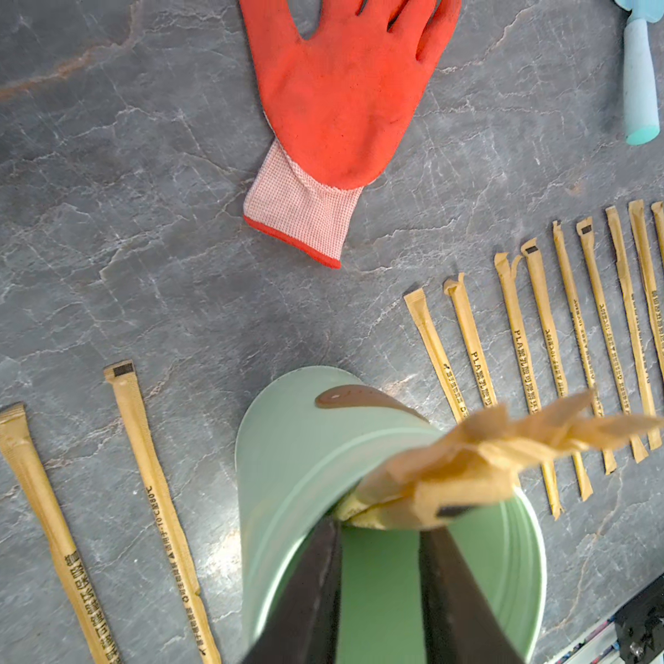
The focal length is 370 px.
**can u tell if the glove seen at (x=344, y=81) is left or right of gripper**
Left

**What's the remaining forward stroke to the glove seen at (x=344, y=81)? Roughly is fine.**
22 centimetres

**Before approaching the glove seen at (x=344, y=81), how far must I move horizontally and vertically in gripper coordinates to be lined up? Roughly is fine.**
Left 2 centimetres, up 11 centimetres

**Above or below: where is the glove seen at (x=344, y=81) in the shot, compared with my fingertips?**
Above

